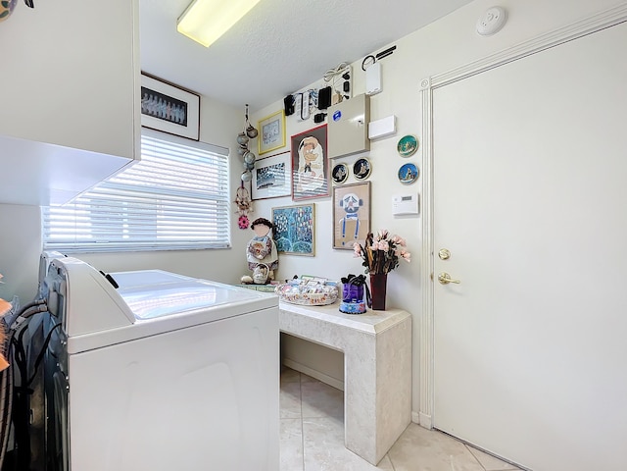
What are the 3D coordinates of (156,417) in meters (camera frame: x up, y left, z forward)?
(-0.46, 0.40, 0.69)

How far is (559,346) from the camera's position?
1.31 meters

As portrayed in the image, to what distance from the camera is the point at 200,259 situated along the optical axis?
2.44m

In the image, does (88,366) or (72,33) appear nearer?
(72,33)

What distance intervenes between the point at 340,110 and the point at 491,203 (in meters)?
1.20

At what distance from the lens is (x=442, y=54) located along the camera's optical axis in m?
1.62

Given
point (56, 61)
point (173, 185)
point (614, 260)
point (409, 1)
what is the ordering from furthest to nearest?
point (173, 185)
point (409, 1)
point (614, 260)
point (56, 61)

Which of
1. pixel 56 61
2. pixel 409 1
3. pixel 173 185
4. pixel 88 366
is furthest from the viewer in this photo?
pixel 173 185

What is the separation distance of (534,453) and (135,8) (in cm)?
230

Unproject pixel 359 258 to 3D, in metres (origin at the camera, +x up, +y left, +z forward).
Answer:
(-0.17, -0.34, 2.02)

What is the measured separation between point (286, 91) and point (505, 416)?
2.72 metres

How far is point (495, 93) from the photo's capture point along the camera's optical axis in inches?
57.7

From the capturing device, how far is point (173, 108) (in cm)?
226

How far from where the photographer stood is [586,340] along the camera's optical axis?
1248mm

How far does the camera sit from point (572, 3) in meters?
1.24

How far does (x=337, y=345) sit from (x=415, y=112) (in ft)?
4.98

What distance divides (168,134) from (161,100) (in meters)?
0.26

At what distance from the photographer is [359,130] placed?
1.91 metres

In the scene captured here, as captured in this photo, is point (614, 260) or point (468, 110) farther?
point (468, 110)

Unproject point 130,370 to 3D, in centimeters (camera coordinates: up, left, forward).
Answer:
(-32, 43, 65)

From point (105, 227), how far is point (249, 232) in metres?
1.20

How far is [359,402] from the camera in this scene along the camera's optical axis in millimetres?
1497

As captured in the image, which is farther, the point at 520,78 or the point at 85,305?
the point at 520,78
